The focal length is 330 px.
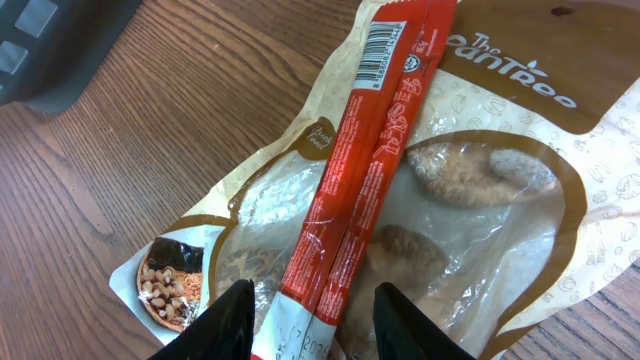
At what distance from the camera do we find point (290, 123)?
0.579 ft

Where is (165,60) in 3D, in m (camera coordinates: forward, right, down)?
(0.232, -0.109, -0.085)

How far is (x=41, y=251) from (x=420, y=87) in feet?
0.941

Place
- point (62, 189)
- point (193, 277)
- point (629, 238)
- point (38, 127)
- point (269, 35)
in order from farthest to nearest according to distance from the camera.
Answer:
point (38, 127) → point (62, 189) → point (269, 35) → point (193, 277) → point (629, 238)

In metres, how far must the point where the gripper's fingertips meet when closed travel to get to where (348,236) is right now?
0.026

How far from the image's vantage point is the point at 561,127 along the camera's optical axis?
0.335ft

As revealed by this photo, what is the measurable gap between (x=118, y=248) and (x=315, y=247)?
0.159 m

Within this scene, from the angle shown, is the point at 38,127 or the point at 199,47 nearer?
the point at 199,47

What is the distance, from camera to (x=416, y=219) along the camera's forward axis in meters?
0.116

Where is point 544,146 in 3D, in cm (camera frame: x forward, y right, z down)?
(10.2, 7.2, -1.0)

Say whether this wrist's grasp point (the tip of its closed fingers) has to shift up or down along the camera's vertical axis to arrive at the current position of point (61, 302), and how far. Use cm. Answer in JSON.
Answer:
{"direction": "down", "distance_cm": 5.0}

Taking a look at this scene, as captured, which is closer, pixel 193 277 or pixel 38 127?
pixel 193 277

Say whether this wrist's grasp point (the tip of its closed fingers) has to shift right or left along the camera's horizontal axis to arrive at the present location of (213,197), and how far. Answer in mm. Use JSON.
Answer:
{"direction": "left", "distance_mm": 50}

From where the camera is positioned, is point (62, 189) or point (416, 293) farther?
point (62, 189)

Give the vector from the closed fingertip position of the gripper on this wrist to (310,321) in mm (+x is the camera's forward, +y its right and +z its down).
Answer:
(15, -2, 14)

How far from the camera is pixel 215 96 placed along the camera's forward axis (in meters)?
0.203

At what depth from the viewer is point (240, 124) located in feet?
0.624

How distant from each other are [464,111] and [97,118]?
26.2 centimetres

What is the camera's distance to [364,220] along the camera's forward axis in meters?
0.113

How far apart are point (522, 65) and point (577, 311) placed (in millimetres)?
89

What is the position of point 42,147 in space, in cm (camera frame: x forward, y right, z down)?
(27.3, -23.4, -2.6)

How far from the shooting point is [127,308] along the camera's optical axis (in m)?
0.193

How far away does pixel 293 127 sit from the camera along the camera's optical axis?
0.166 metres

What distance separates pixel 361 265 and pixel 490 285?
0.043 meters

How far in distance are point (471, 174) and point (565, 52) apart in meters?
0.057

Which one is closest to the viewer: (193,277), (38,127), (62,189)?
(193,277)

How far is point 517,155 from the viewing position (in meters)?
0.105
